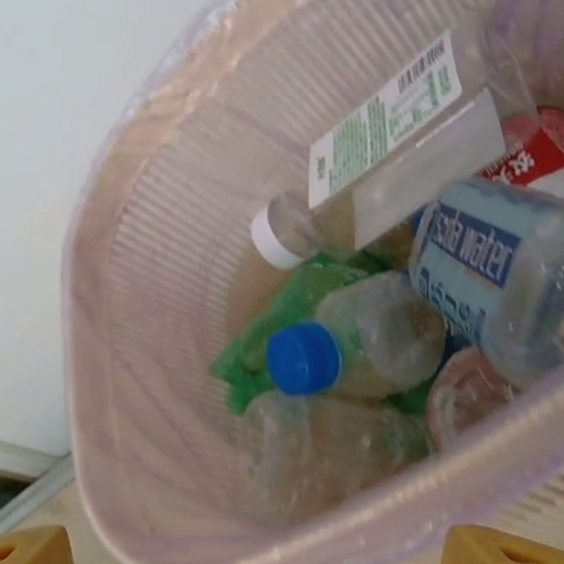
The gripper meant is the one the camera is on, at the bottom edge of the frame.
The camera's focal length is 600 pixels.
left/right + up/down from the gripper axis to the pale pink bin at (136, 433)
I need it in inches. Left by 2.1 in, then down by 3.4 in
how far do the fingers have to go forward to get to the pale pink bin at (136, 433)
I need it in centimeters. 15.1 cm
